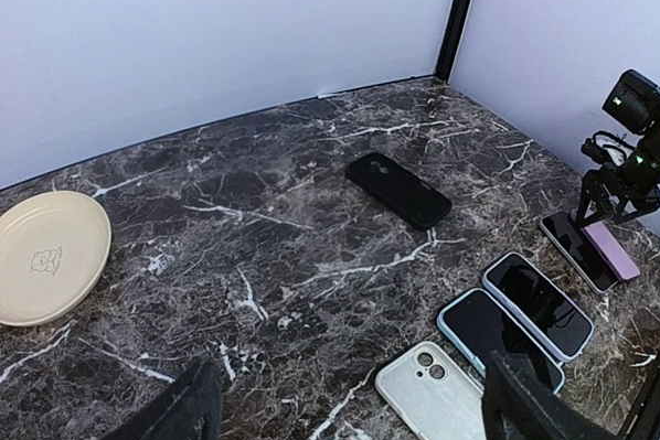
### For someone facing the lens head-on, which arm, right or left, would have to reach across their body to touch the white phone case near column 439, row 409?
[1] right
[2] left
1

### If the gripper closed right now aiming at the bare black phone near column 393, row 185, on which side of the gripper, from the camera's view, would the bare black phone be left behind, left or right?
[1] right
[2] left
1

